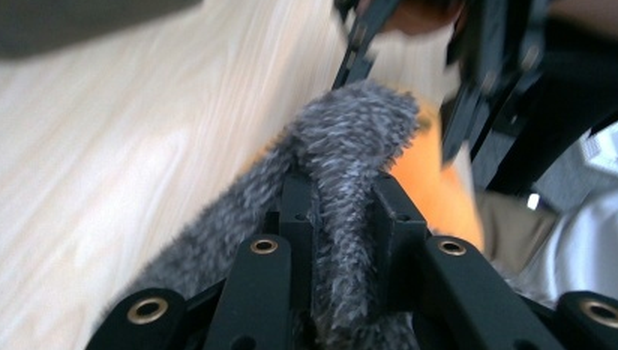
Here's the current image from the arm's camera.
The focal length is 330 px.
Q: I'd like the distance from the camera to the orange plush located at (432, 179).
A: 4.7 inches
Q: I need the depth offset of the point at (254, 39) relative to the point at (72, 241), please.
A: 5.0 inches
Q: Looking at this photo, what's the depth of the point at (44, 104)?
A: 9.4 inches
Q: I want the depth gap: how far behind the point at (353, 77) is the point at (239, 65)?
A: 5.7 inches
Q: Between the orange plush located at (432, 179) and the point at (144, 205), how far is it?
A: 7.0 inches
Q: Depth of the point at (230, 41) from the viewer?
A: 12.2 inches
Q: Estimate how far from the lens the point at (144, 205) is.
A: 8.3 inches
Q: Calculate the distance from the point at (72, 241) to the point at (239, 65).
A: 7.4 inches
